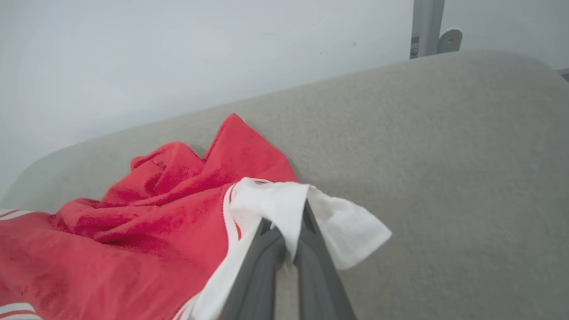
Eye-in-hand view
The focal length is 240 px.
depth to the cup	Not in view
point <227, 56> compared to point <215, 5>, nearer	Point <215, 5>
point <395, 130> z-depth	27cm
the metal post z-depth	45cm
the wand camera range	Can't see any wand
